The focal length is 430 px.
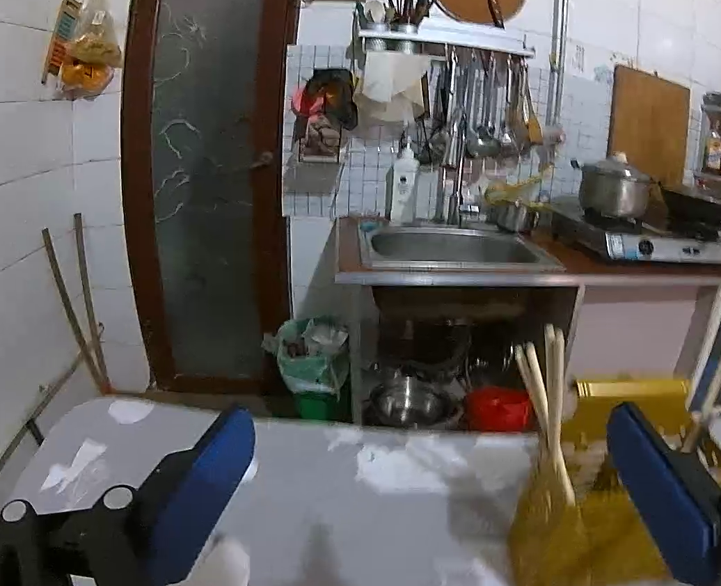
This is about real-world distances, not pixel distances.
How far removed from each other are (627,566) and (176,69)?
1681 mm

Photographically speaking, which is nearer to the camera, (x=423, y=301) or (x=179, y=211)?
(x=423, y=301)

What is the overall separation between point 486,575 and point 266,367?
1.50 meters

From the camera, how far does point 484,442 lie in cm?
43.4

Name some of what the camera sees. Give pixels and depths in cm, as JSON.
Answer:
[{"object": "red bowl", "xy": [497, 407], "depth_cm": 122.1}, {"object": "gas stove", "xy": [650, 245], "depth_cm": 102.7}, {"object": "yellow slotted utensil holder", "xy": [595, 513], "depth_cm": 21.1}, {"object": "green bin", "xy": [309, 367], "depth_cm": 125.3}, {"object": "steel sink", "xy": [456, 248], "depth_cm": 119.2}, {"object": "brown door", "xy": [213, 158], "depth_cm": 140.4}]

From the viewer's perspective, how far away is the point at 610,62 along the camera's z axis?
128.1 cm

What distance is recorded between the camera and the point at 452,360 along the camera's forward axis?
1331 mm

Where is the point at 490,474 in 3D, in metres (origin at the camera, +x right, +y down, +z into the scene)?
(0.125, 0.182, 0.388)

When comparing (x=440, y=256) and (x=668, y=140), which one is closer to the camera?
(x=440, y=256)

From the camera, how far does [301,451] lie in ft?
1.40

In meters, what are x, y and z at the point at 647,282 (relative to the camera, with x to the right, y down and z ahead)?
(0.776, -0.026, 0.985)

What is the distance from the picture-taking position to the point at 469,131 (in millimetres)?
1309

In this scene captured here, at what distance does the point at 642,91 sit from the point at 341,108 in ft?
3.89

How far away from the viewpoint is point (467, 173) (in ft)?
4.57

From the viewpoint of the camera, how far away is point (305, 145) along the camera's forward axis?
48.63 inches

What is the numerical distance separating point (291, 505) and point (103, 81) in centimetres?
155.7

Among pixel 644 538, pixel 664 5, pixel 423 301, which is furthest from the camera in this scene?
pixel 664 5

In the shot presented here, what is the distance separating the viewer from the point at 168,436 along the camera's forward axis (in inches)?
16.85
